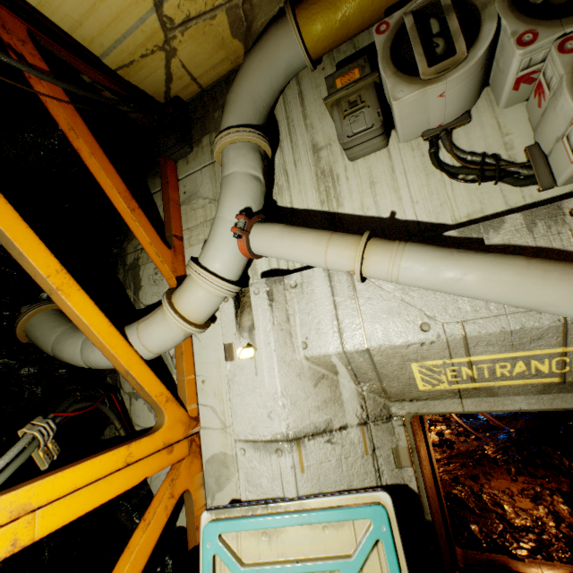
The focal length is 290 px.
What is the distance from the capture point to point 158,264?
380cm

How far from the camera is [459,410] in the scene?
2652mm

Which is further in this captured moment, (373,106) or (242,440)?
(242,440)

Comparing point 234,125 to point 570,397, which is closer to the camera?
point 570,397

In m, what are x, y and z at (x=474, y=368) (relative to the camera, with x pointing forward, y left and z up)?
(2.41, -1.58, -0.69)

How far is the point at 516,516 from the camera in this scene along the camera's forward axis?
4.43 meters

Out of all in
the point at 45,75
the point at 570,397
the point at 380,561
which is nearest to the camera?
the point at 380,561

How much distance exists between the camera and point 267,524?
2297mm

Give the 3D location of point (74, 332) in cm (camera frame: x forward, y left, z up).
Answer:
(349, 258, -56)

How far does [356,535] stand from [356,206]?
292 cm

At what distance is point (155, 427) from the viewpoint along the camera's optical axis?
3.25m

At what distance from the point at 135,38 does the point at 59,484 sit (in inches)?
184

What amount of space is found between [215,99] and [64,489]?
4.78 metres

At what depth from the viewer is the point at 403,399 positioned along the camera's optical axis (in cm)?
285

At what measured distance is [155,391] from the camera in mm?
3221

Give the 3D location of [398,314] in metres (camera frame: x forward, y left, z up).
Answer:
(2.47, -0.97, -0.24)

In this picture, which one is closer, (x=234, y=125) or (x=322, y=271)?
(x=322, y=271)

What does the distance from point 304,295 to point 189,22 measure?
3.46m

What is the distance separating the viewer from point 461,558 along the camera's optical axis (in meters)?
3.91

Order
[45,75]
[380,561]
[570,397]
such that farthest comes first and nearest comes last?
[45,75]
[570,397]
[380,561]

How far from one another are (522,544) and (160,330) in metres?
5.61

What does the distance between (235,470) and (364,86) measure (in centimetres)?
435

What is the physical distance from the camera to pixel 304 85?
11.4ft
